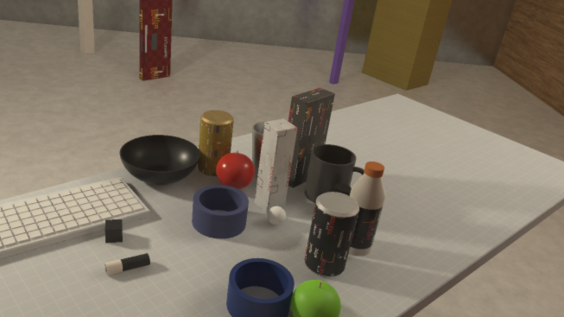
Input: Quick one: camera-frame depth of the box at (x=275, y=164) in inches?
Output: Roughly 34.9 inches from the viewpoint.
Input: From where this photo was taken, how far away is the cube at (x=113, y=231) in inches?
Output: About 31.1 inches.
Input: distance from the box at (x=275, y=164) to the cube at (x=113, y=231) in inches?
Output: It's about 11.6 inches.
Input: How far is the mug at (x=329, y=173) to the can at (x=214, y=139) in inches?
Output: Best guess: 9.1 inches.
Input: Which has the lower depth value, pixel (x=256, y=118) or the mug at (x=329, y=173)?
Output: The mug at (x=329, y=173), it seems.
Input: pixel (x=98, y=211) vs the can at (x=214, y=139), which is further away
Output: Looks like the can at (x=214, y=139).
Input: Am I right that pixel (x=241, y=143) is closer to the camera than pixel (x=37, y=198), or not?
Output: nope
